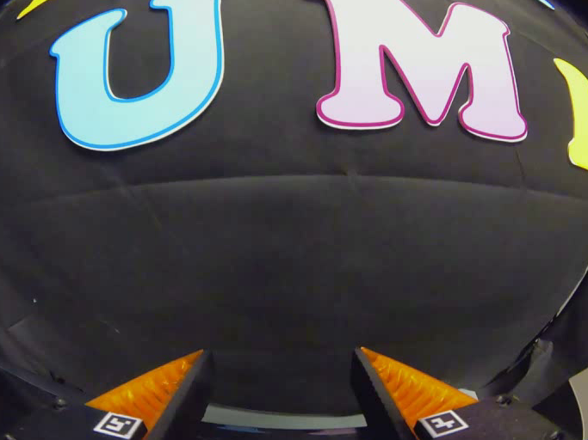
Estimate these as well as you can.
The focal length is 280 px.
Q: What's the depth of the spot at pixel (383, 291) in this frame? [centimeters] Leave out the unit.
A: 44.3
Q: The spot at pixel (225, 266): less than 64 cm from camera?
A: yes
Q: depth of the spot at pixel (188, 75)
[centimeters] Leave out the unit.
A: 29.7
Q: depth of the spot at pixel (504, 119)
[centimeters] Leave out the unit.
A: 32.5
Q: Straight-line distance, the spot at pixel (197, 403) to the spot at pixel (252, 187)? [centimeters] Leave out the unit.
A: 30.5
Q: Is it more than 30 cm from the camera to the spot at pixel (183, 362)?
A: no
